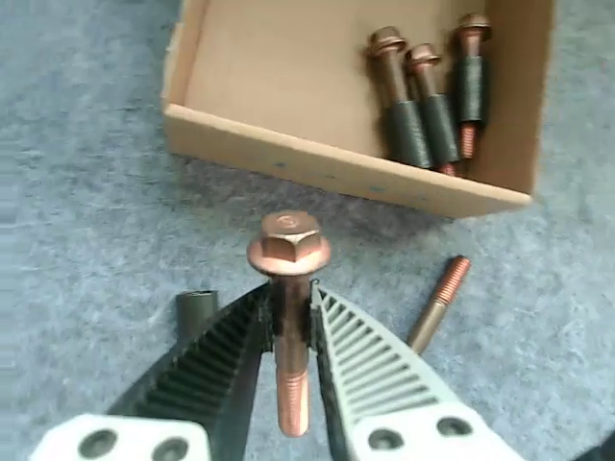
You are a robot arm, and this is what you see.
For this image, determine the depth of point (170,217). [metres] 0.196 metres
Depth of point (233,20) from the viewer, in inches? 8.2 inches
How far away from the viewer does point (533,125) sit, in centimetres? 19.3 centimetres
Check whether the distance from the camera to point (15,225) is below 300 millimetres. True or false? true
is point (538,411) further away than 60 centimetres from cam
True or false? false
